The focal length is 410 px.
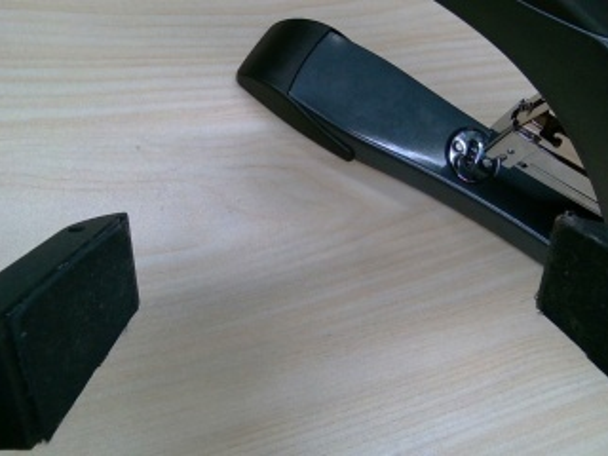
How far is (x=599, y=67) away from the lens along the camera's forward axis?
0.108 meters

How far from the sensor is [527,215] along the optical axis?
0.584ft

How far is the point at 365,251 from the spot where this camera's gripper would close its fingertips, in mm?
63

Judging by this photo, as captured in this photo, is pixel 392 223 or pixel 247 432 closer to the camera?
pixel 247 432

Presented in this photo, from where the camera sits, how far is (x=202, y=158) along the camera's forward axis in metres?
0.169

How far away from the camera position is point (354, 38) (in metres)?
0.207

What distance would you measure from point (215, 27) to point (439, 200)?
0.130 m

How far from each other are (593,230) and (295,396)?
0.358 feet

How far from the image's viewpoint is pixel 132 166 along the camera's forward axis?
162 millimetres

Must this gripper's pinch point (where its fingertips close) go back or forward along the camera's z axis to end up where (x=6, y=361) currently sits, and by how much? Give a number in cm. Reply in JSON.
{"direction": "back", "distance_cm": 5.3}

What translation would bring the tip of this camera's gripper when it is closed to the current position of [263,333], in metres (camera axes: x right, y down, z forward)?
(-0.026, 0.037, 0.041)

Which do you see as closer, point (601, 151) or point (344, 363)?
point (601, 151)

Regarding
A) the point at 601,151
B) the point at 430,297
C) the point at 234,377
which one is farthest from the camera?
the point at 430,297

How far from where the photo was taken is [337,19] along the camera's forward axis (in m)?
0.209

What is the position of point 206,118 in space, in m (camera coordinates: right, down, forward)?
(-0.041, -0.046, 0.175)

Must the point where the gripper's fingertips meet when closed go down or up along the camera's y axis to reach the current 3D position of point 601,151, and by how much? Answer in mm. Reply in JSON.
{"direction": "up", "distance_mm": 25}

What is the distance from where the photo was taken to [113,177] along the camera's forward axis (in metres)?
0.159

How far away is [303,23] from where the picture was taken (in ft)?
0.609

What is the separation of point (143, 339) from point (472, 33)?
22.7 cm

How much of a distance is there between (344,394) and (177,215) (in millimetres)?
92

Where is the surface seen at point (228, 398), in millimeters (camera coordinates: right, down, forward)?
(-26, 59, 143)

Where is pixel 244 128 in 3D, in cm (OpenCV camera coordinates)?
(-2.6, -4.3, 17.8)

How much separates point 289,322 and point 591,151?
0.116 m

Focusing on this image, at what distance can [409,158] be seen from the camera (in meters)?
0.174

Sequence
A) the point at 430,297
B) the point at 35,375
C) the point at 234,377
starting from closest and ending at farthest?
1. the point at 35,375
2. the point at 234,377
3. the point at 430,297

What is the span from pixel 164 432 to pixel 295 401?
0.147 ft
